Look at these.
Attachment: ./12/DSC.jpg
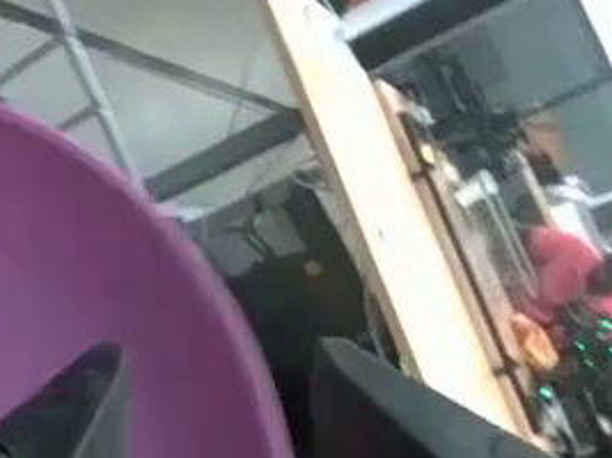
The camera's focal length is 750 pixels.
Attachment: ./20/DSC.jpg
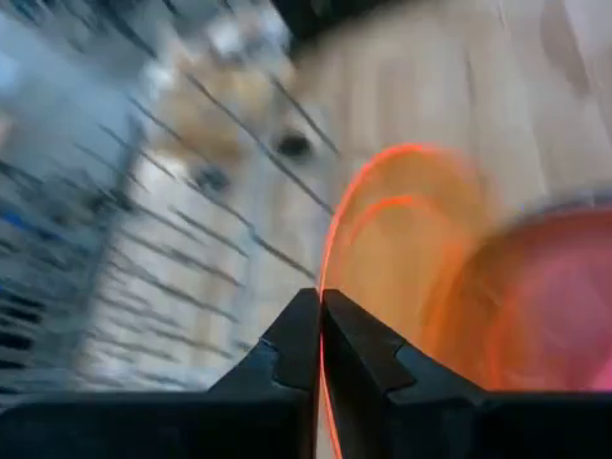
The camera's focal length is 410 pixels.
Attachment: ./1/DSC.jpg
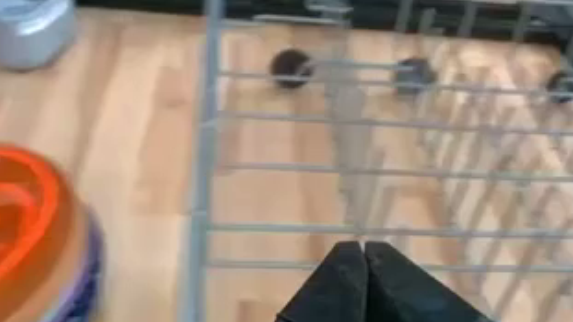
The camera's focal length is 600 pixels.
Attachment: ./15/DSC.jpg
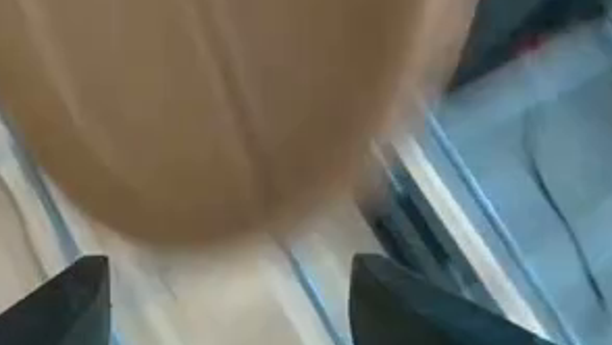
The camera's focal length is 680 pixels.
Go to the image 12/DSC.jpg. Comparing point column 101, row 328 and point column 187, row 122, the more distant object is point column 187, row 122.
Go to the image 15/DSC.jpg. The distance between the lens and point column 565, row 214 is 1.37m.
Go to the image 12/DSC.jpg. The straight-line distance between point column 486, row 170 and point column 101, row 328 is 2.46m.
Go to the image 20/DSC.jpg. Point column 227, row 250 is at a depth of 0.49m.
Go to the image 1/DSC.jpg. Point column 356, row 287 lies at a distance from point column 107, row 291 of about 0.37m.
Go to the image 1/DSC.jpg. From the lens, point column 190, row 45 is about 0.68m away.
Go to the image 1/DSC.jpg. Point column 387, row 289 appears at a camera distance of 0.08m.
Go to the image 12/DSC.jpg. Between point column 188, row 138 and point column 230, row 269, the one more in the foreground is point column 230, row 269.
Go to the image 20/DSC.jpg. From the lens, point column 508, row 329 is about 0.24m away.
